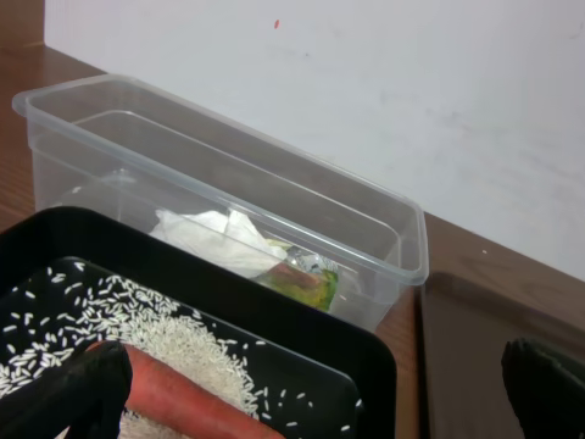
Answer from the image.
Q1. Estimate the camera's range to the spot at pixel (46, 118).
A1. 280 mm

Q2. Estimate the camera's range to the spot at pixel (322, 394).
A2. 282 mm

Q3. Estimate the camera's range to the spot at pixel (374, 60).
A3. 535 mm

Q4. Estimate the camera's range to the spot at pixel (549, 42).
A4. 477 mm

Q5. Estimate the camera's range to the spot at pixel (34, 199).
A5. 360 mm

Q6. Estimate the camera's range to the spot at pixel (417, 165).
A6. 581 mm

